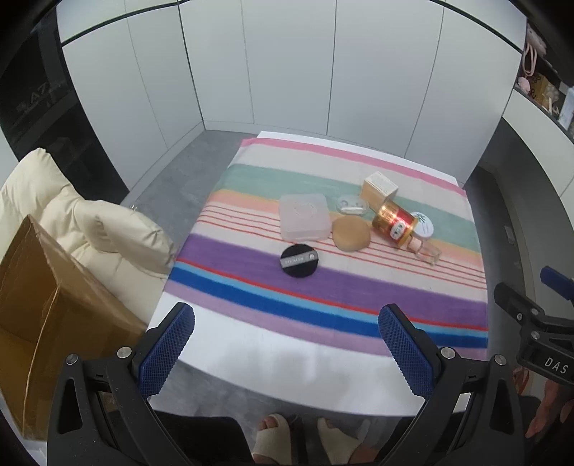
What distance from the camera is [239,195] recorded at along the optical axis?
401 millimetres

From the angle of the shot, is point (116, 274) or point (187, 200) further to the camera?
point (187, 200)

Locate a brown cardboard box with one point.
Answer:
[40, 315]

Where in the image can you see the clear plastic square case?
(304, 216)

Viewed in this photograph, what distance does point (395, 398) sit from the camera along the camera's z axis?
0.214 meters

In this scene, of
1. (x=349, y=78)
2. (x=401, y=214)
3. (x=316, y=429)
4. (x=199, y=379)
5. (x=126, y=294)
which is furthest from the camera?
(x=349, y=78)

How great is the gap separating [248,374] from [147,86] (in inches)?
52.41

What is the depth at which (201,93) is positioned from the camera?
44.87 inches

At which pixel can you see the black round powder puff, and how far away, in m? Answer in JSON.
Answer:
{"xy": [300, 261], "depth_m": 0.312}

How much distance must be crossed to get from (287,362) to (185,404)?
2.006 ft

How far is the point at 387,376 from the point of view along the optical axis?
23.3 centimetres

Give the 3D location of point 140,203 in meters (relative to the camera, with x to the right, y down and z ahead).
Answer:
(-0.810, -0.215, 1.036)

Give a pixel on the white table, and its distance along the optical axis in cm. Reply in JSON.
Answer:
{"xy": [287, 373], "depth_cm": 24.5}

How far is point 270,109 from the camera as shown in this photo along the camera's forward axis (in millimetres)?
1126

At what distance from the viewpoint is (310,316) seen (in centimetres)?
28.4

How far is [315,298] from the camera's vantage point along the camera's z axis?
298 millimetres

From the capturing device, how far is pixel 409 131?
91.3 centimetres

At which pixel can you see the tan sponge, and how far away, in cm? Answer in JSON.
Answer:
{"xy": [351, 234], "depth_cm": 33.5}

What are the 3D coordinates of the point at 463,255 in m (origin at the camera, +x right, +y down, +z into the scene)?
(0.344, 0.025, 0.323)

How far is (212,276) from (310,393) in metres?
0.216

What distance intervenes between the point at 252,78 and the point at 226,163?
0.525 meters
